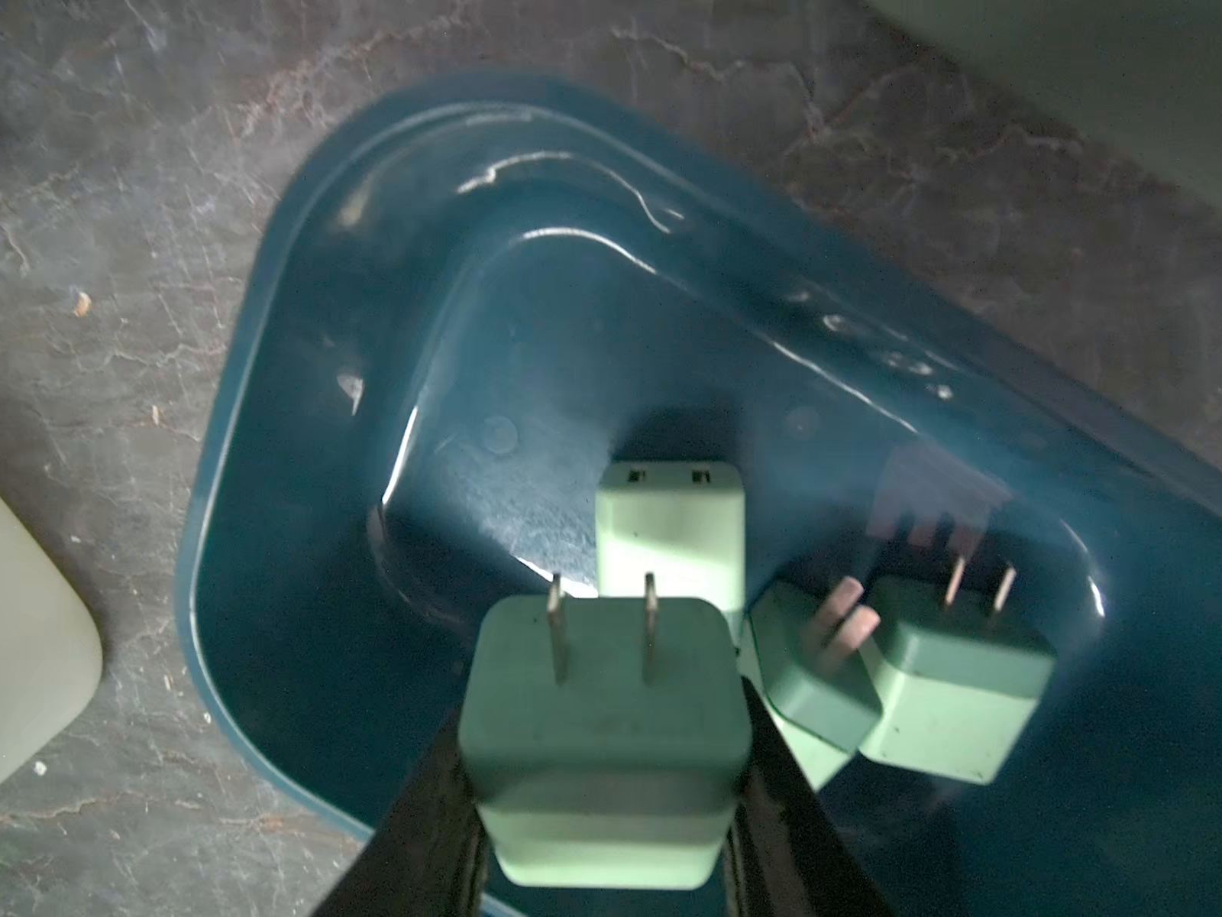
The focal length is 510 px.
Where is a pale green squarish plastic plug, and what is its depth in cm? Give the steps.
Location: (599, 682)
Edge pixels: (459, 729), (748, 755)
Size in pixels = sqrt((748 - 459)^2 + (755 - 729)^2) = 290 px
Physical size: about 4.2 cm
Distance = focal length * physical size / size in pixels = 510 * 4.2 / 290 = 7.4 cm
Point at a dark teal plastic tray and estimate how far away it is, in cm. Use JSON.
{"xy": [231, 556], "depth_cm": 13.4}
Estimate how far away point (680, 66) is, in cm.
13.6
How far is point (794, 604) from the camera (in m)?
0.156
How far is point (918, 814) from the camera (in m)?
0.176
